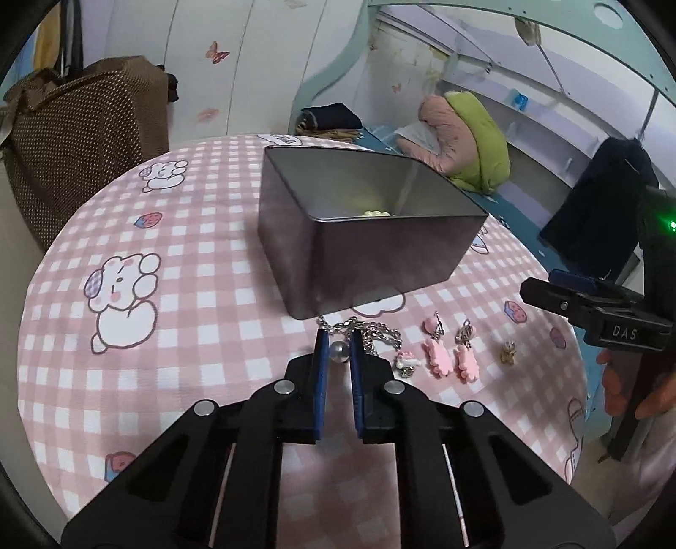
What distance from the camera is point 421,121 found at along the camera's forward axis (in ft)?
4.49

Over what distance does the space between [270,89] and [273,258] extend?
4.727ft

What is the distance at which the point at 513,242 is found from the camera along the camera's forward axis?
1.015ft

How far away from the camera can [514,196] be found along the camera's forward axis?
1.42m

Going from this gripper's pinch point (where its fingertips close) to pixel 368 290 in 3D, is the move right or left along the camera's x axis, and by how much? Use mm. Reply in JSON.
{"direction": "right", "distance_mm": 18}

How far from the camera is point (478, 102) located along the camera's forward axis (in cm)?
116.0

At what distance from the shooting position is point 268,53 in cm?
97.0

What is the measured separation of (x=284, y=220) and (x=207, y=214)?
0.11 m

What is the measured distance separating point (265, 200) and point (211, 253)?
0.177 ft

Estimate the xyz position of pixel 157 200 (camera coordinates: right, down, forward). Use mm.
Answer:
(-171, -67, 196)

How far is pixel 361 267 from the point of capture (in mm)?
136

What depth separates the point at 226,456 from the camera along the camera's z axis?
59mm

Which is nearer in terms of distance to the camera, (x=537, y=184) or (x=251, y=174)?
(x=251, y=174)

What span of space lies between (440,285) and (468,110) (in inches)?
58.86

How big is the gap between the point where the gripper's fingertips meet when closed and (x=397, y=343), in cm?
4.2

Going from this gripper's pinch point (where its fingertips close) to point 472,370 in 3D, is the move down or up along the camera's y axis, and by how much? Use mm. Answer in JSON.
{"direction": "down", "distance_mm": 28}

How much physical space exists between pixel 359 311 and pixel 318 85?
1.55 metres

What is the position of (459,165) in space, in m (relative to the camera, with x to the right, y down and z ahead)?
(0.655, -0.571, 1.212)

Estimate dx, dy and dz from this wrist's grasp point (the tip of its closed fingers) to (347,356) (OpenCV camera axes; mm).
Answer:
(5, 11, 3)

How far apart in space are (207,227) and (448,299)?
7.77 inches

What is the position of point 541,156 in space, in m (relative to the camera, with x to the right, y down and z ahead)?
(1.275, -0.718, 1.133)

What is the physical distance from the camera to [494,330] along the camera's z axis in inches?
6.98

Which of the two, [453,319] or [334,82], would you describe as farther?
[334,82]

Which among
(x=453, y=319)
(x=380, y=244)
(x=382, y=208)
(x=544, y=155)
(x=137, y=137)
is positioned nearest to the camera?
(x=380, y=244)

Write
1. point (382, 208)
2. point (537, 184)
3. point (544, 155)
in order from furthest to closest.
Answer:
point (537, 184)
point (544, 155)
point (382, 208)

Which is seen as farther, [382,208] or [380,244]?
[382,208]

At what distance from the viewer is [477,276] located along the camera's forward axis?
22.4cm
